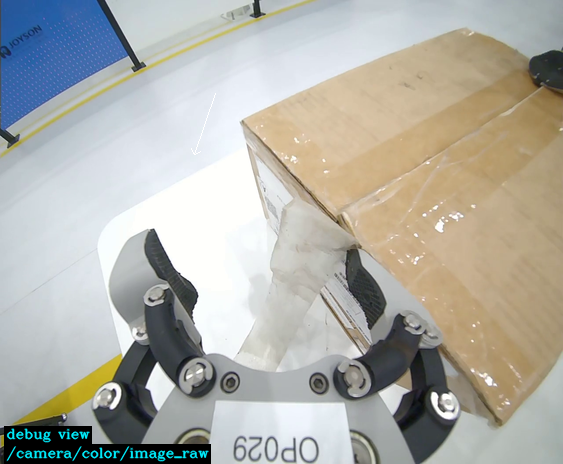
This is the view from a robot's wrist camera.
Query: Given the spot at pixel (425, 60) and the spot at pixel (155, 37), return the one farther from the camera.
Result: the spot at pixel (155, 37)
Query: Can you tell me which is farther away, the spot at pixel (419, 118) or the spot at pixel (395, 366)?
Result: the spot at pixel (419, 118)
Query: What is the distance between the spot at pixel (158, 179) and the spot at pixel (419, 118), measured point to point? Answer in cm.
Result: 139.9 cm
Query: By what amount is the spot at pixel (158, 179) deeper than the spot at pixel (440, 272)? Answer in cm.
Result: 115.8 cm
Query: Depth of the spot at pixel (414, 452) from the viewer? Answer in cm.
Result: 5.2 cm
